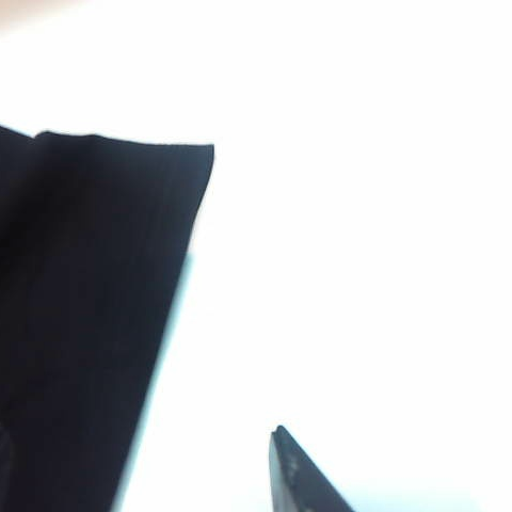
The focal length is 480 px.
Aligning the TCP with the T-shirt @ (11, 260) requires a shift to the left.
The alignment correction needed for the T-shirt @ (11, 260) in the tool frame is 0.063 m left and 0.021 m down.
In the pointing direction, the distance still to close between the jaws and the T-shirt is 0.099 m.
